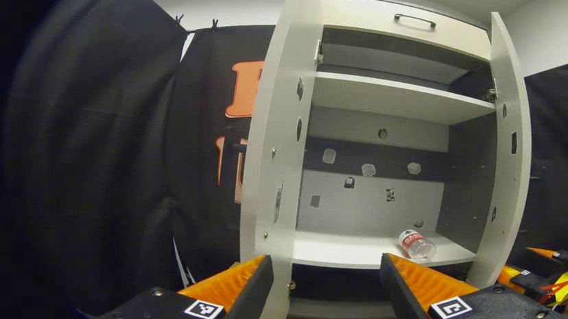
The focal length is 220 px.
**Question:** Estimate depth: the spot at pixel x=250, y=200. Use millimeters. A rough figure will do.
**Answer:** 194

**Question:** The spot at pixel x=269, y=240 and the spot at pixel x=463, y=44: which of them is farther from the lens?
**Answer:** spot at pixel x=463, y=44

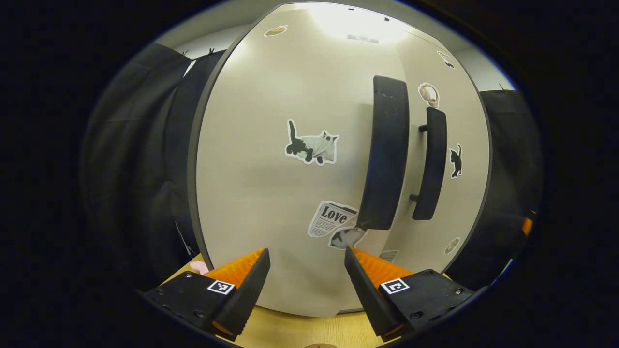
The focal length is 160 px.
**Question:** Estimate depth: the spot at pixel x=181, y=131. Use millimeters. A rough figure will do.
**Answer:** 592

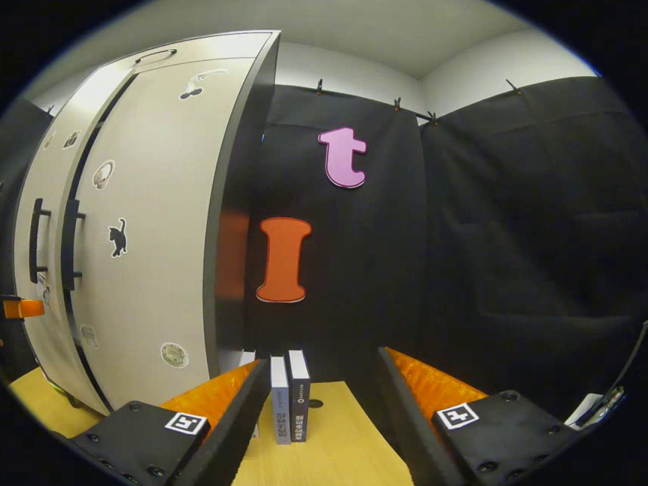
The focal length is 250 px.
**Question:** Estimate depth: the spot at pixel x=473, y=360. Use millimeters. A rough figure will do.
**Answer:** 637

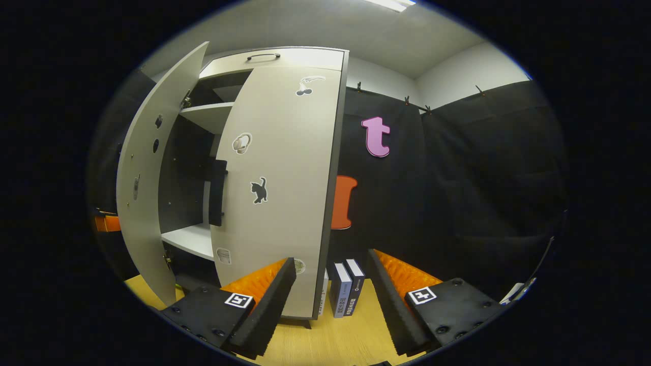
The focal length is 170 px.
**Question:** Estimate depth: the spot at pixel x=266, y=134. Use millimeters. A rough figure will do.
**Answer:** 326

